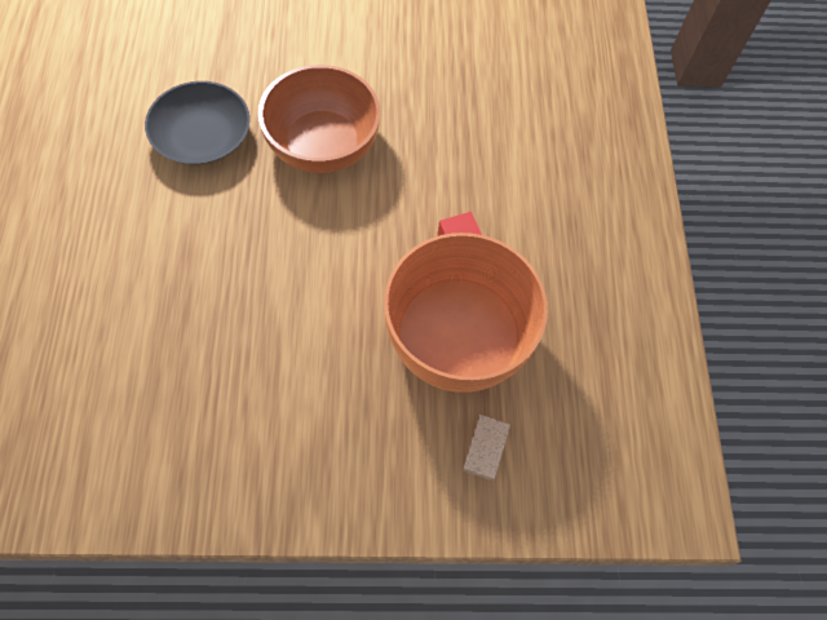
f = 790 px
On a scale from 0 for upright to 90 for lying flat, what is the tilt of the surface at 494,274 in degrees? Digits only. 15
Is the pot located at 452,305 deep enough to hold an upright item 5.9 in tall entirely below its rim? No
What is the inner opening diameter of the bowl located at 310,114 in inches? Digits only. 4.9
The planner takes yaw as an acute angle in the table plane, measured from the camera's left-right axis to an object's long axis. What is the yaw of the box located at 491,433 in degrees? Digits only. 72
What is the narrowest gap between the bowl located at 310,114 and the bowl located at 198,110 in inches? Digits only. 0.7
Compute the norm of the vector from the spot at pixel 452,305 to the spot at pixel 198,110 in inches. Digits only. 15.1
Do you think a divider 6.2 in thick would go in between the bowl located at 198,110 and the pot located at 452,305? Yes
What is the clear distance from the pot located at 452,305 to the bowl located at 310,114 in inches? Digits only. 5.7
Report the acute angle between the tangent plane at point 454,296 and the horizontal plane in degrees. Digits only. 0
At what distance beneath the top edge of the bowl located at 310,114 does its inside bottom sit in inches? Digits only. 1.9
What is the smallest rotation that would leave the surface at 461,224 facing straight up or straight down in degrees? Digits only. 0
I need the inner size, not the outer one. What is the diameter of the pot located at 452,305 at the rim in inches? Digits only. 5.8
